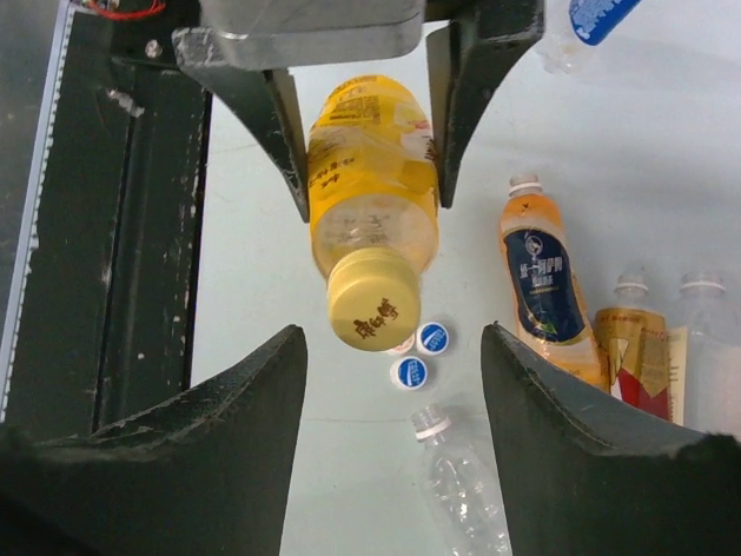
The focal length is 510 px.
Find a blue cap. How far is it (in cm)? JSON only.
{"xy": [432, 335], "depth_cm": 45.4}
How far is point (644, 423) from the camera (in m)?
0.077
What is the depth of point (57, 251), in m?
0.398
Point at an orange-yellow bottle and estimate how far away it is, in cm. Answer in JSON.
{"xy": [554, 332], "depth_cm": 44.2}
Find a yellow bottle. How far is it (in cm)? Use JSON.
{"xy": [370, 150], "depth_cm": 22.0}
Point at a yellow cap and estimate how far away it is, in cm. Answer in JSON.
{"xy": [374, 290], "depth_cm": 15.5}
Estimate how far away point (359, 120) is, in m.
0.251
